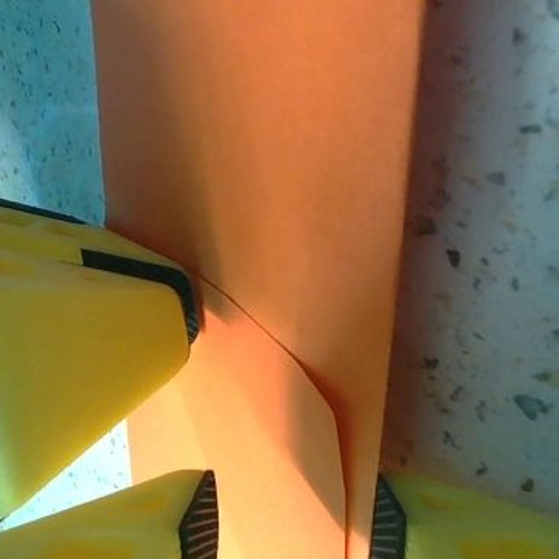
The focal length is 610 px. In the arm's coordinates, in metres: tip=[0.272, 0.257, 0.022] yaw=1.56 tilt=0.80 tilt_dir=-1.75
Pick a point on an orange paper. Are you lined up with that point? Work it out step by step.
Orange paper: pixel (257, 23)
Going straight down, the gripper lands at: (345, 463)
Offset right in the picture ~ -0.020 m
Offset up in the picture ~ 0.070 m
Picture right, in the arm's axes = (cos(yaw), sin(yaw)) = (cos(1.56), sin(1.56)) = (0.011, 1.000)
Picture up, in the arm's axes = (-sin(yaw), cos(yaw)) = (-1.000, 0.011)
Move = offset right * picture right + offset up * picture up = -0.020 * (0.011, 1.000) + 0.070 * (-1.000, 0.011) = (-0.070, -0.019) m
New position = tip + move = (0.272, 0.257) + (-0.070, -0.019) = (0.202, 0.238) m
Length of the move = sqrt((-0.070)**2 + (-0.019)**2) = 0.073 m
Lined up (within 0.02 m)? 0.073 >= 0.02, so no
